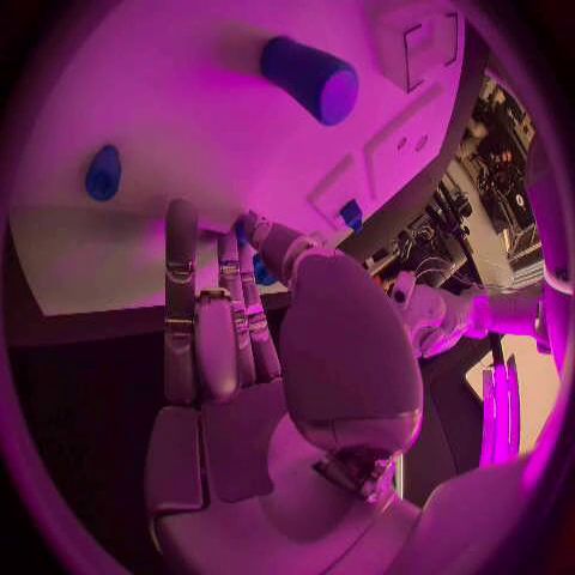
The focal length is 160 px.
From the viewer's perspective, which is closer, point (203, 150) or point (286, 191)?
point (203, 150)

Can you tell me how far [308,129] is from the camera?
8.5 cm

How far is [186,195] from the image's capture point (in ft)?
0.259

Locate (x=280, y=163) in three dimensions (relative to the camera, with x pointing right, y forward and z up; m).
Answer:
(-0.002, 0.099, 0.067)

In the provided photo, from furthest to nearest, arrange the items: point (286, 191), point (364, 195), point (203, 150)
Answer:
point (364, 195) > point (286, 191) > point (203, 150)

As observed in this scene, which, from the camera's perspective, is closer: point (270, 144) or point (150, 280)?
point (270, 144)

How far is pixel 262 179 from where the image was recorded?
102 mm

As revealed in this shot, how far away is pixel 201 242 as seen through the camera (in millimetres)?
119

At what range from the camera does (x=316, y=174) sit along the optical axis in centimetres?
12.2

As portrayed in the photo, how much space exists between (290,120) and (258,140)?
2.2 centimetres

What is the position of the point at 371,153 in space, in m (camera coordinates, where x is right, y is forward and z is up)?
(0.082, 0.118, 0.098)

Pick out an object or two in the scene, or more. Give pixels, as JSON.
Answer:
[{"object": "blue cylinder", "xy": [310, 76]}]

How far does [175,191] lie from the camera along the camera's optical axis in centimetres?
7.3

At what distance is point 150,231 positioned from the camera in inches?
3.22

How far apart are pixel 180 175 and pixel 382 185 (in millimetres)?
225

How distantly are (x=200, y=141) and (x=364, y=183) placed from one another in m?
0.169

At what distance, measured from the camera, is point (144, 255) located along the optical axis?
0.303 feet

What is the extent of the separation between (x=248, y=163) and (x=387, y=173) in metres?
0.172
